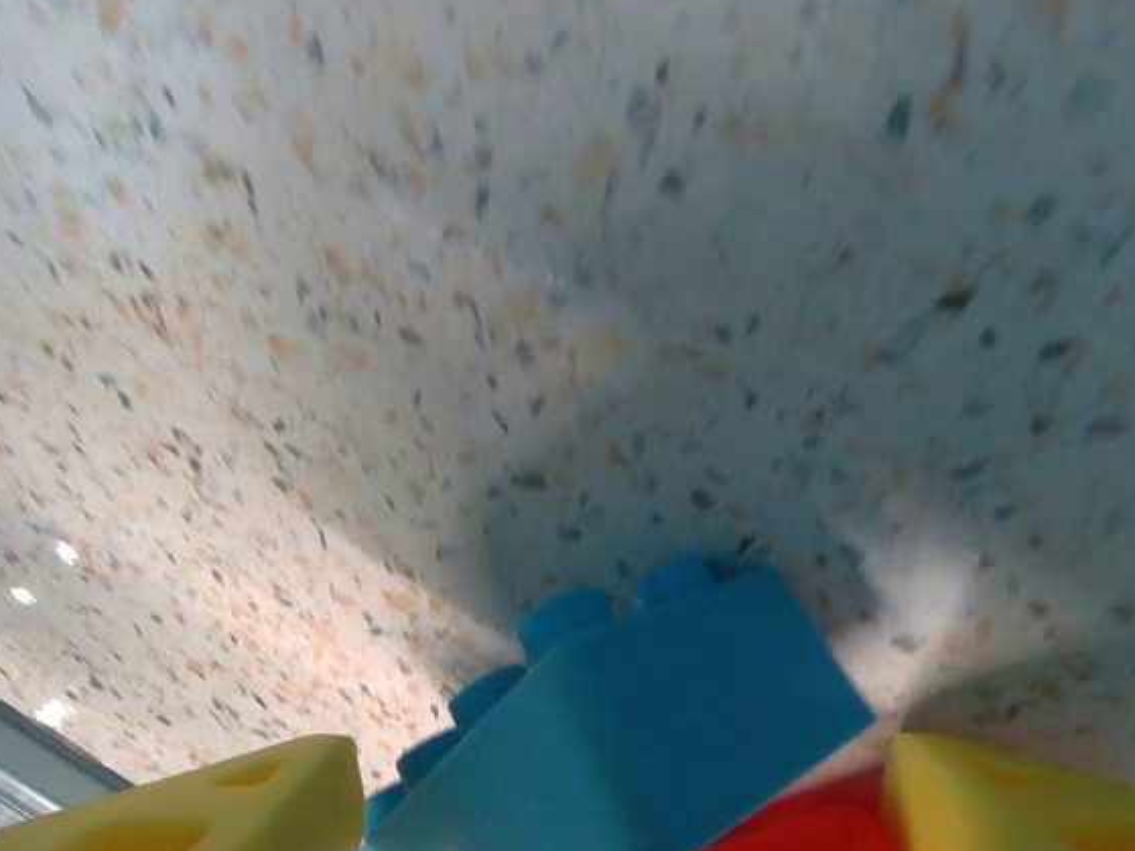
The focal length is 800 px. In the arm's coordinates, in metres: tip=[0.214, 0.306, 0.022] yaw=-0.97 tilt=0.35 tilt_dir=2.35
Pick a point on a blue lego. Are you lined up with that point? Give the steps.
Blue lego: pixel (626, 736)
Spot straight below the gripper: (619, 772)
Error right in the picture ≈ 0.006 m
Error up in the picture ≈ 0.023 m
Picture right, in the arm's axes = (cos(yaw), sin(yaw)) = (cos(-0.97), sin(-0.97)) = (0.565, -0.825)
Picture up, in the arm's axes = (-sin(yaw), cos(yaw)) = (0.825, 0.565)
Move = error right × picture right + error up × picture up = 0.006 × (0.565, -0.825) + 0.023 × (0.825, 0.565) = (0.022, 0.008) m
New position = tip + move = (0.214, 0.306) + (0.022, 0.008) = (0.236, 0.314) m
Distance to move = √(0.022² + 0.008²) = 0.023 m
Lined up (within 0.02 m)? 0.023 ≥ 0.02, so no
